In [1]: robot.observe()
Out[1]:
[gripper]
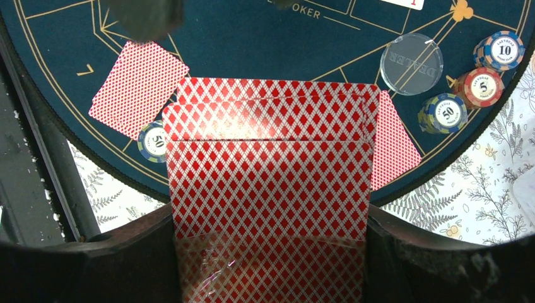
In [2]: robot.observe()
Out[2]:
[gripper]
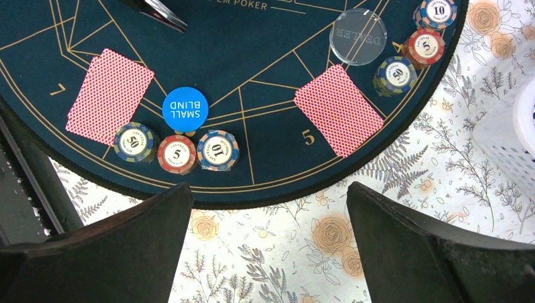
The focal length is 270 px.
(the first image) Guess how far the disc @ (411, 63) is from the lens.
28.4 centimeters.
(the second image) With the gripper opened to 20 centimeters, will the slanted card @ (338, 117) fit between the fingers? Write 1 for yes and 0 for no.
1
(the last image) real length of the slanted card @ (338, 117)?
9.0 centimeters.
